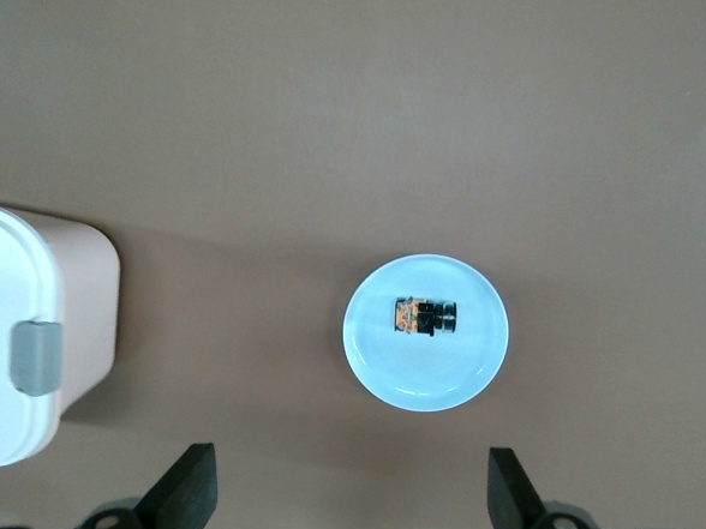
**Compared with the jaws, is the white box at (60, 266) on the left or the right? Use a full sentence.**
The side of the gripper that the white box at (60, 266) is on is the left.

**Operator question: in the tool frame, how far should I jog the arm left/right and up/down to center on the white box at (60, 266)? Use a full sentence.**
The sideways and vertical offset from the gripper's axis to the white box at (60, 266) is 27.1 centimetres left and 5.2 centimetres up.

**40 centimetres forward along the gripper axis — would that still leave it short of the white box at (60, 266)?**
nope

